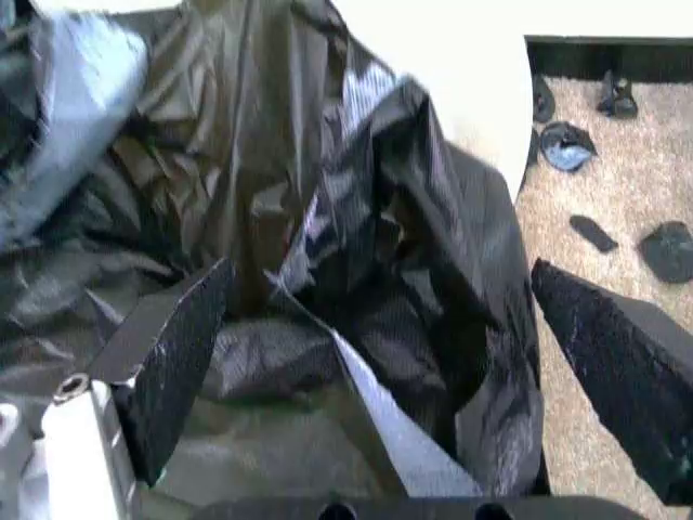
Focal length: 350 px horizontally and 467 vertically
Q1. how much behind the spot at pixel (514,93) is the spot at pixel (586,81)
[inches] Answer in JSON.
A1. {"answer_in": 13.4}

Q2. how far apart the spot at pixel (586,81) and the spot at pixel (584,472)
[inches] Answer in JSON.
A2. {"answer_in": 16.8}

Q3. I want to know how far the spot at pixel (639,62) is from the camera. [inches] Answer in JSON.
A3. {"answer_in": 19.6}

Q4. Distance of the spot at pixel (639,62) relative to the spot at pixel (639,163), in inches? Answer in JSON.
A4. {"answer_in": 4.7}

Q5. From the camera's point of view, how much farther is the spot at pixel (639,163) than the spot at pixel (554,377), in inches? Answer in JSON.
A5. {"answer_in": 3.7}

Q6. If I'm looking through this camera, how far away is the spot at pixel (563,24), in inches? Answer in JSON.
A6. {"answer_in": 18.9}

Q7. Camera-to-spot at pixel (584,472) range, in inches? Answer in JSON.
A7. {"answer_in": 13.3}

